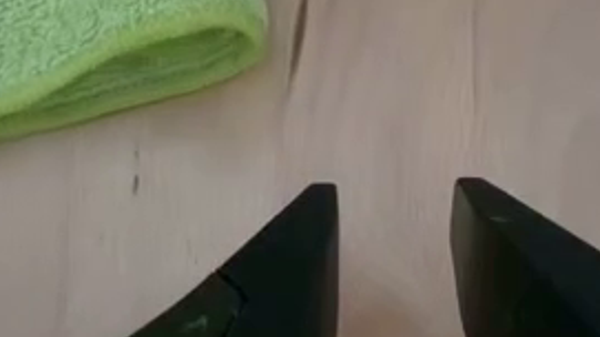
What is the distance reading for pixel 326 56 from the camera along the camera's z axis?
6.74 inches

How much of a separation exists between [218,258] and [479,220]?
85 millimetres

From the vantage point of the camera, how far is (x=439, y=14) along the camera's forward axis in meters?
0.171

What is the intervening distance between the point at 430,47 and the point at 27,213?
102 millimetres

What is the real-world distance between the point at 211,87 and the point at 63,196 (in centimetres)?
4.3

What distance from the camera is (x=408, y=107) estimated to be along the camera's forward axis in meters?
0.167

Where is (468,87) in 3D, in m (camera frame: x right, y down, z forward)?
(0.040, -0.019, 0.167)

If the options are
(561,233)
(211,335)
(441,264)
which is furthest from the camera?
(441,264)

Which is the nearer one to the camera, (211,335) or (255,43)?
(211,335)

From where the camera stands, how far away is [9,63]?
0.168 metres

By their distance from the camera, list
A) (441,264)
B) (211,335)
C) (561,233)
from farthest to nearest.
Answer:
(441,264)
(561,233)
(211,335)

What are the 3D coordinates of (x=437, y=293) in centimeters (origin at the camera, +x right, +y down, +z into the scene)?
(3.0, 2.7, 15.9)

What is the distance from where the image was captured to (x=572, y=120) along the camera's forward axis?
0.163m

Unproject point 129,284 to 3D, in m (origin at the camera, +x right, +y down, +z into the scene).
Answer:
(-0.038, 0.026, 0.164)

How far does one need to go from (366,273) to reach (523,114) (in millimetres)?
52

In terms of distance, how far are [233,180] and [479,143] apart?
0.188 feet

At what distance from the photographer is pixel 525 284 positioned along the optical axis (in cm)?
7.5

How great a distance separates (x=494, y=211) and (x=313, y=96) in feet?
0.272

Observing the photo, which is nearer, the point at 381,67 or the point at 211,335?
the point at 211,335

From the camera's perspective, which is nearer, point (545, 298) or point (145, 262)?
point (545, 298)

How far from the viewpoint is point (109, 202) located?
168 millimetres

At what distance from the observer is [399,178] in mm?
164

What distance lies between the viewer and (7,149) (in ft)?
0.566
